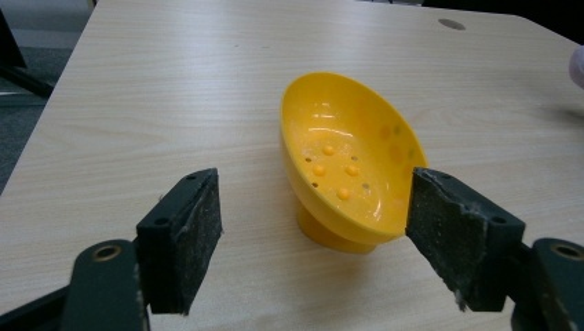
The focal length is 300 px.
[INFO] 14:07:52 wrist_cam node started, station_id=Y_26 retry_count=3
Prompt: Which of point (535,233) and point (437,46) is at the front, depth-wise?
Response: Point (535,233) is nearer.

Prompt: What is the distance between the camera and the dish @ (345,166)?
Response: Looks like 19.2 cm.

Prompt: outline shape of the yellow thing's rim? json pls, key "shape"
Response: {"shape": "oval"}

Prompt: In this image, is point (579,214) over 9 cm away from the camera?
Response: Yes

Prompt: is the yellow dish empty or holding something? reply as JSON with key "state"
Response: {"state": "empty"}

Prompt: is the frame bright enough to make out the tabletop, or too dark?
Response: Bright enough, the tabletop is clearly visible.

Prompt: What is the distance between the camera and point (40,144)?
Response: 19.5 cm, roughly.

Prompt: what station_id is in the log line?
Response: Y_26

